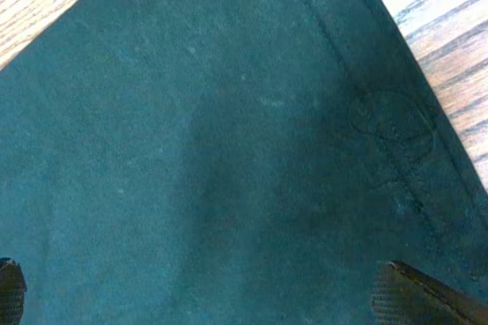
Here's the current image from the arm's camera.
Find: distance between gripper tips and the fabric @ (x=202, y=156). 3.5 in
